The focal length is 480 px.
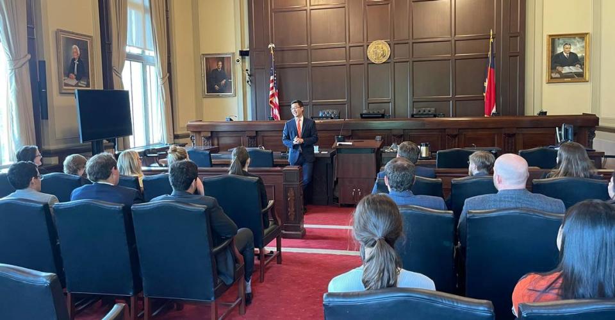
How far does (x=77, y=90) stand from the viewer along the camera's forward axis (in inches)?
256

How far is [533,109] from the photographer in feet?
33.7

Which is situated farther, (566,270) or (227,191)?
(227,191)

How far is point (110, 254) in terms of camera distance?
116 inches

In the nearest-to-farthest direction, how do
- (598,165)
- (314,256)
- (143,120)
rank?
(314,256) → (598,165) → (143,120)

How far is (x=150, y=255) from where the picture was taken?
291 centimetres

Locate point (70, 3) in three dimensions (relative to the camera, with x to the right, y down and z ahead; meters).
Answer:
(-3.57, -2.35, 7.22)

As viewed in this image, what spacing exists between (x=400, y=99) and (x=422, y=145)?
4.85 metres

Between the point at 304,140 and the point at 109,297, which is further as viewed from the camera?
the point at 304,140

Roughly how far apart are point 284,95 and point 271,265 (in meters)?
7.42

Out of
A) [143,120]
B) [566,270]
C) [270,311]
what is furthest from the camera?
[143,120]

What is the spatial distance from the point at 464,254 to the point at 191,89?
9.54m

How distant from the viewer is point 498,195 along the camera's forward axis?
278 cm

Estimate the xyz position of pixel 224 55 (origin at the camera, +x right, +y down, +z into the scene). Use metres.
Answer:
(-1.97, -2.48, 11.41)

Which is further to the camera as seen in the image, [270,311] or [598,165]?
[598,165]

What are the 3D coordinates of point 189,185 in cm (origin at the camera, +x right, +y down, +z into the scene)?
(-75, 16, 304)

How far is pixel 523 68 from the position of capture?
10.3 m

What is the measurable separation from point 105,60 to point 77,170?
4346 millimetres

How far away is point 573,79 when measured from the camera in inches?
391

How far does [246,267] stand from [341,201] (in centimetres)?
352

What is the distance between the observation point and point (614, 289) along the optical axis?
1.42 meters

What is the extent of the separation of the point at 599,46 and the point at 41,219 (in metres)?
10.1

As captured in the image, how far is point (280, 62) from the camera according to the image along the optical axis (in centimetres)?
1134
